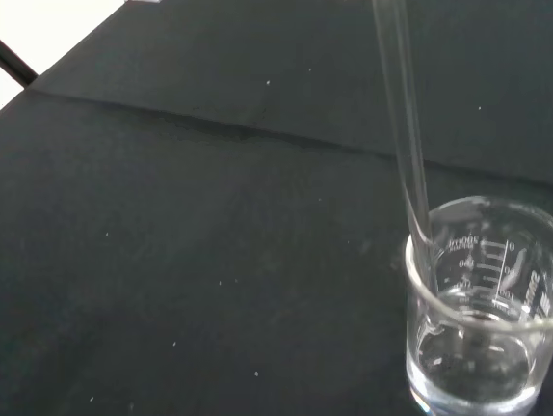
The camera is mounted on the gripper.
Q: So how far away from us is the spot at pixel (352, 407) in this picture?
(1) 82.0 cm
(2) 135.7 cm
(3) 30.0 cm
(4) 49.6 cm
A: 3
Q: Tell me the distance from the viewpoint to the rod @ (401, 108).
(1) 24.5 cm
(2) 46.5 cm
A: 2
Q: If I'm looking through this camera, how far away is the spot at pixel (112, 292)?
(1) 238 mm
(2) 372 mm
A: 2
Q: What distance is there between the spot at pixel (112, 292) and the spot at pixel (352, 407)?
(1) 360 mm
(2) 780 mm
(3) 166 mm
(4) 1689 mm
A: 3
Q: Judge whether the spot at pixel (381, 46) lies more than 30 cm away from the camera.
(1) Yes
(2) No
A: 1
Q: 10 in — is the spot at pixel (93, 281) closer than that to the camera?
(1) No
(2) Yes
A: 1
